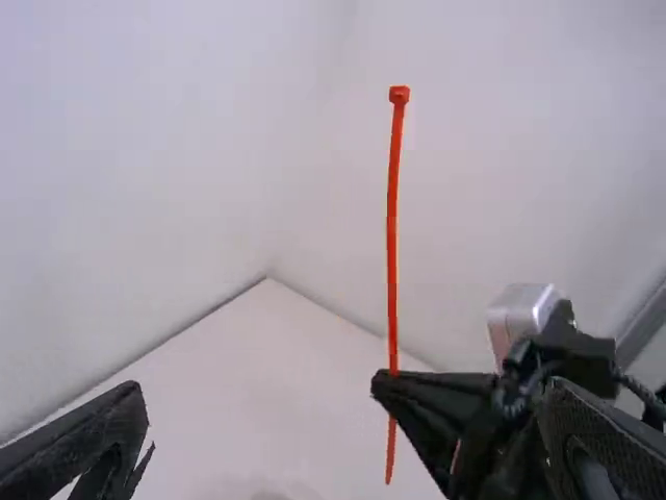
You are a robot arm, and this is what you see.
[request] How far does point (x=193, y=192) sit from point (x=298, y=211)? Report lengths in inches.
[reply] The distance of point (x=298, y=211) from point (x=193, y=192) is about 16.0 inches.
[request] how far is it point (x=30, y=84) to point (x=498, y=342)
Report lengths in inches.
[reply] A straight line from point (x=30, y=84) to point (x=498, y=342) would be 16.6 inches long.
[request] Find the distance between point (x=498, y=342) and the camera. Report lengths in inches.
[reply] In camera coordinates, point (x=498, y=342) has a depth of 7.7 inches.
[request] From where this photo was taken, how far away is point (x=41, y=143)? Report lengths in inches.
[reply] Relative to the camera, point (x=41, y=143) sits at a depth of 14.9 inches.
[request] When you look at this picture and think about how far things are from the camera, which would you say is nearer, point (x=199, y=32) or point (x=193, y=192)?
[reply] Of point (x=199, y=32) and point (x=193, y=192), the shallower in depth is point (x=199, y=32).
